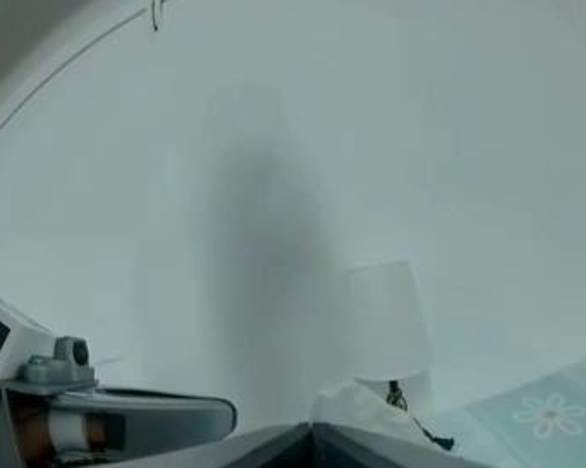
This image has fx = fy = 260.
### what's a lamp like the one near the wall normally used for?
lighting up a room

### Is the distance from the camera to the spot at (487, 453) greater than the distance to the spot at (219, 214)? True or false?
False

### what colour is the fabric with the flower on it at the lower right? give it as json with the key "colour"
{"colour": "light blue"}

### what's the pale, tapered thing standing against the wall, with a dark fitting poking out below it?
a lampshade

### Which is further off, the lamp near (384, 314) or the spot at (155, 295)?
The spot at (155, 295)

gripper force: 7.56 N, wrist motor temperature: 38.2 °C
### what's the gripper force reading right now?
the gripper force is 7.56 N.

